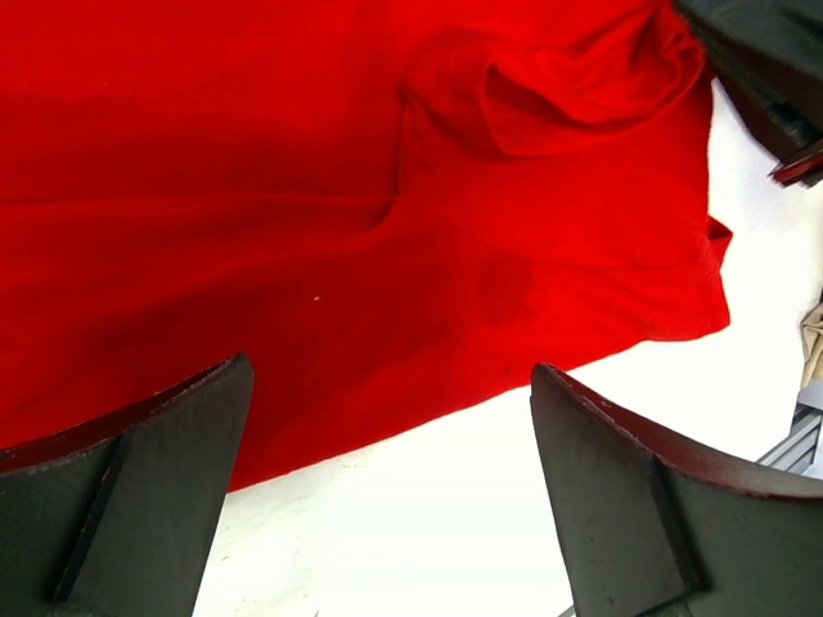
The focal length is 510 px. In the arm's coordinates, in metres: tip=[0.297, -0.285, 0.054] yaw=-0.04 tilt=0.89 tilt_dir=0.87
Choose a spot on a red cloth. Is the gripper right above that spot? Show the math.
Red cloth: at (404, 202)
Spot straight below the gripper: (328, 341)
Gap right in the image ≈ 0.029 m
Gap up in the image ≈ 0.048 m
Image right, in the arm's axes = (cos(yaw), sin(yaw)) = (cos(-0.04), sin(-0.04)) = (0.999, -0.040)
Image up, in the arm's axes = (-sin(yaw), cos(yaw)) = (0.040, 0.999)
Move = gap right · image right + gap up · image up = 0.029 · (0.999, -0.040) + 0.048 · (0.040, 0.999) = (0.031, 0.047) m
Goal = tip + move = (0.297, -0.285) + (0.031, 0.047) = (0.328, -0.238) m
Distance to move = √(0.031² + 0.047²) = 0.056 m
Lined up (within 0.02 m)? 0.056 ≥ 0.02, so no
